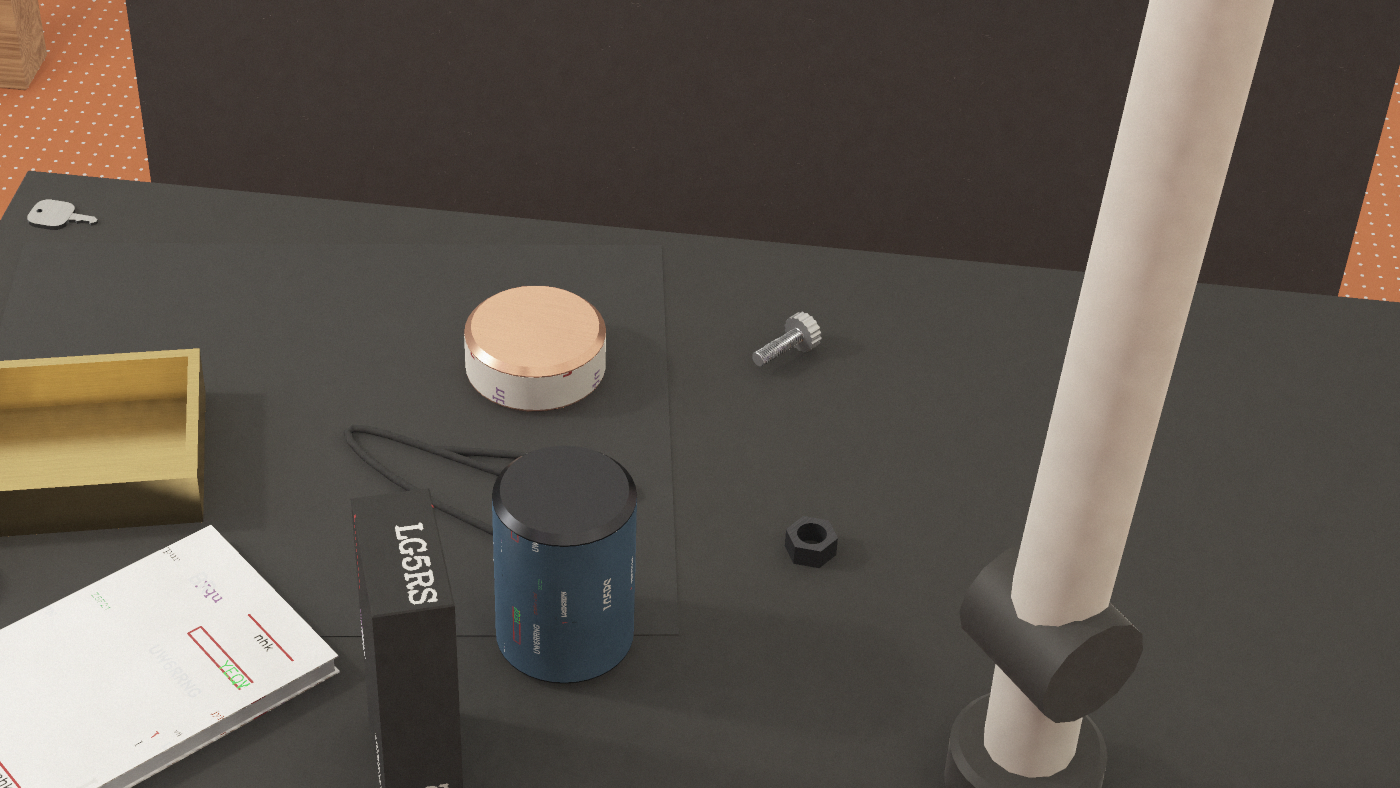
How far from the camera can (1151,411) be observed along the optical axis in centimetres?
104.2

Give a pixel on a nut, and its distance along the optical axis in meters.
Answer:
(812, 533), 1.355 meters

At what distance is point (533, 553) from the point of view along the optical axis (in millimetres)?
1204

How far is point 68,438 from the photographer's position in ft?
4.577

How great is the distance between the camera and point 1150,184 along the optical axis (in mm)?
965

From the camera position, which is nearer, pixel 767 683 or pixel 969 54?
pixel 767 683

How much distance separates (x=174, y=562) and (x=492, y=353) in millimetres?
229

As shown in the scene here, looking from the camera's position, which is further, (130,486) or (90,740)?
(130,486)

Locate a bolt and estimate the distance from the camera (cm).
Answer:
(794, 336), 147.0 cm

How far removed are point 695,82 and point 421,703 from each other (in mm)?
776

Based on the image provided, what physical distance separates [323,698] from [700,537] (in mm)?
235

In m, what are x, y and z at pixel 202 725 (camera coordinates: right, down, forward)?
(-0.254, 0.169, 1.221)

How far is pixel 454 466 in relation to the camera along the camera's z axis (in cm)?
139.3

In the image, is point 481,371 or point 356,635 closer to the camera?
point 356,635

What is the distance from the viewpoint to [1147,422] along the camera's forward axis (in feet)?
3.431

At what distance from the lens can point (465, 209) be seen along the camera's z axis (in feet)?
6.218

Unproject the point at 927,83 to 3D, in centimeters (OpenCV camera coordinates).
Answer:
(16.8, -23.0, 177.1)

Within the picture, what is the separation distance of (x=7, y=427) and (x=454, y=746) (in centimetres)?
40.7

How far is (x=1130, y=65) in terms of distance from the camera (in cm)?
174.2
